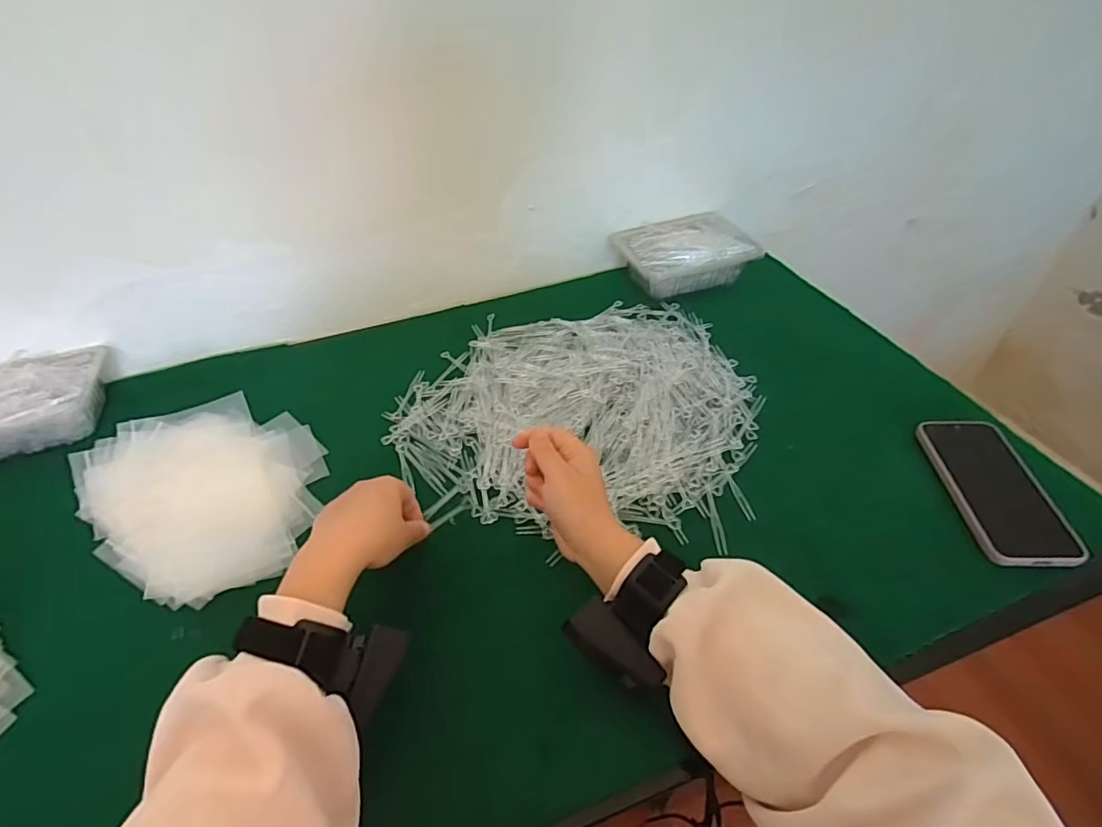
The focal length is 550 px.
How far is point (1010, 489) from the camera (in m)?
0.504
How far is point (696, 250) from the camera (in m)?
0.757
